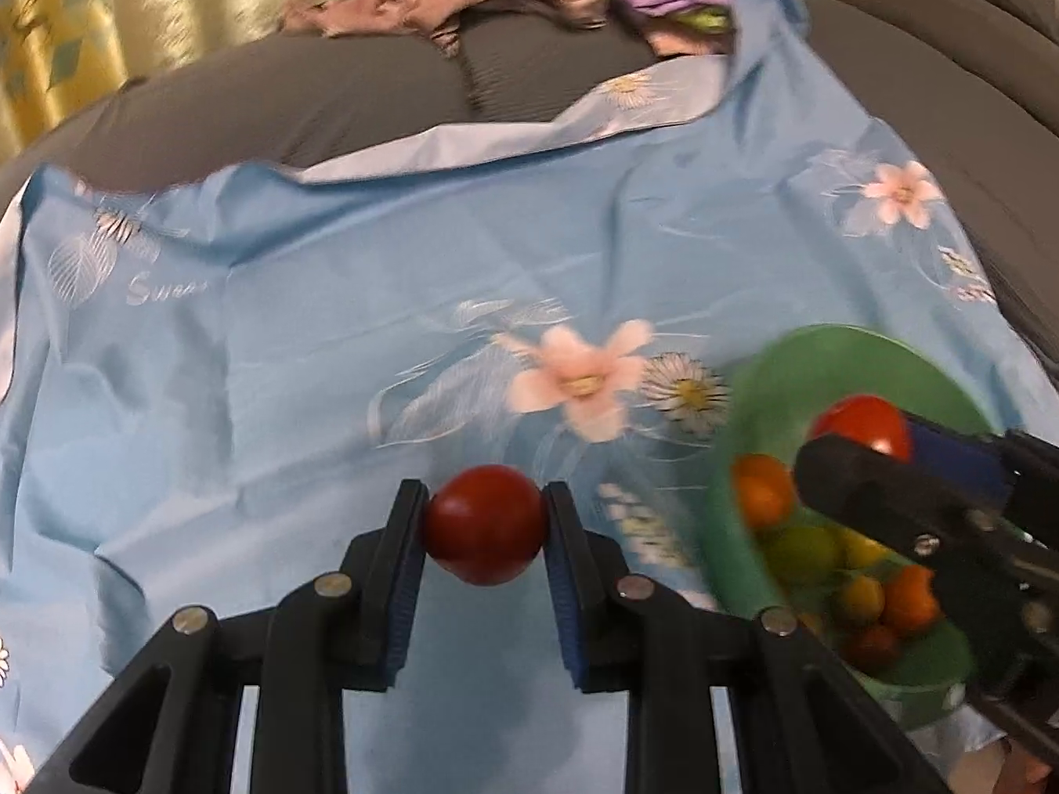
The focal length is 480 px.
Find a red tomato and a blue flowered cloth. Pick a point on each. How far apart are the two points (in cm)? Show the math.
Red tomato: pixel (486, 521), depth ≈ 10.3 cm
Blue flowered cloth: pixel (204, 384), depth ≈ 28.8 cm
Difference in the image plane ≈ 19.8 cm
Depth difference = 28.8 − 10.3 = 18.5 cm
Total distance = √(difference in the image plane² + depth difference²) = √(19.8² + 18.5²) = 27.1 cm
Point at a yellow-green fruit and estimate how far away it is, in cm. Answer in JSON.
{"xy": [804, 553], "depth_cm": 18.7}
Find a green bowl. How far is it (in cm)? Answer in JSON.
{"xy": [812, 366], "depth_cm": 23.0}
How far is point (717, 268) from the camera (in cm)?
38.2
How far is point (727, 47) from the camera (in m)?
0.488
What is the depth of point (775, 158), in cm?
51.0
